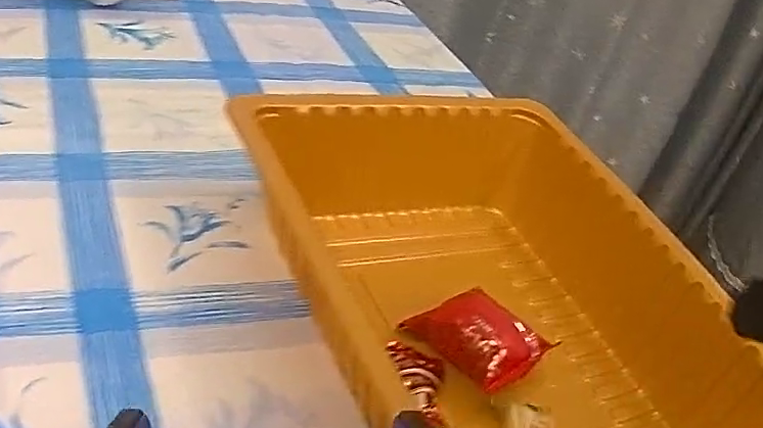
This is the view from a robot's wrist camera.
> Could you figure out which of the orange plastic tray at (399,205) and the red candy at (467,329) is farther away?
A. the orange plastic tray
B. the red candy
A
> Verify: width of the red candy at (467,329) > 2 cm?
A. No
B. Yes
B
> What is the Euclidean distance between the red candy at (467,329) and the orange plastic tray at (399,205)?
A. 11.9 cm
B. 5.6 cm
A
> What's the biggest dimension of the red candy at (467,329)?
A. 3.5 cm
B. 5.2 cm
B
